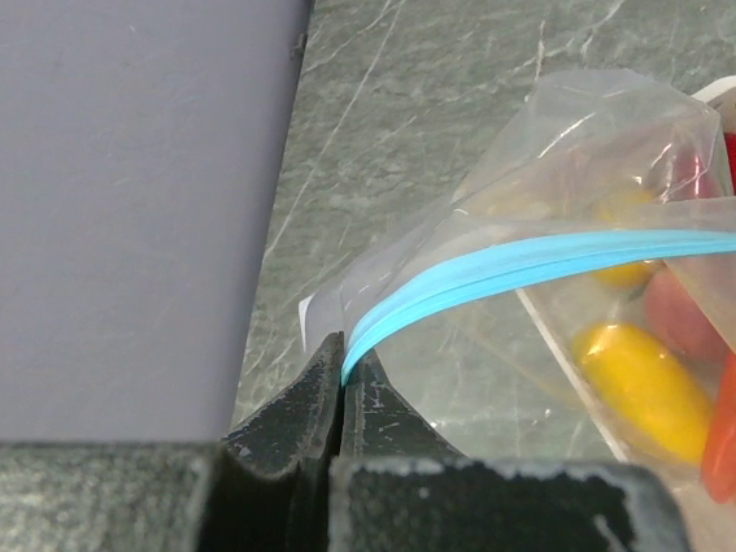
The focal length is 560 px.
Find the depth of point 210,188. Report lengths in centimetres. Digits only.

58.0

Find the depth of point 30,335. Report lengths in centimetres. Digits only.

41.3

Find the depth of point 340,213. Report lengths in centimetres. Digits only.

58.8

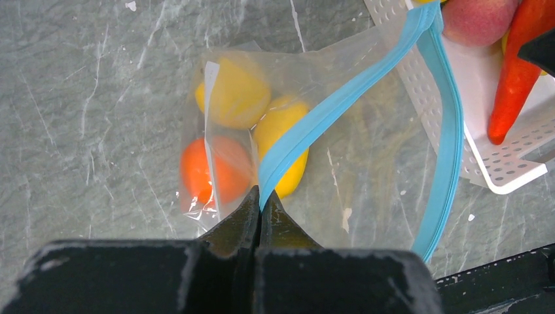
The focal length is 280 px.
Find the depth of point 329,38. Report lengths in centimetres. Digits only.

34.1

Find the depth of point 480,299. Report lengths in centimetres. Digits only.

39.5

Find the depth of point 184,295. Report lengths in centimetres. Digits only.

3.1

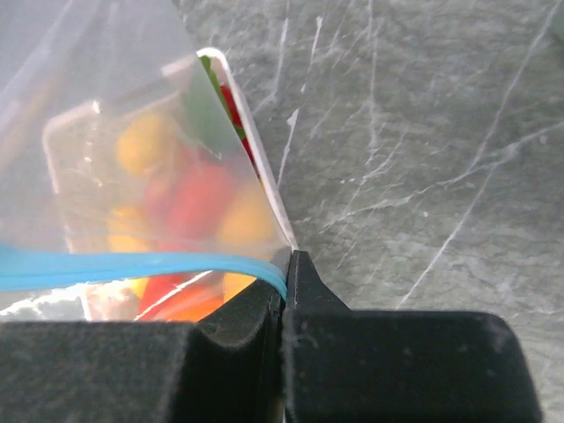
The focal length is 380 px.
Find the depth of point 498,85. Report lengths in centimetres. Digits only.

38.4

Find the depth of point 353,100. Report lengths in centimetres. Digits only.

41.9

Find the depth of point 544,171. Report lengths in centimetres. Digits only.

36.6

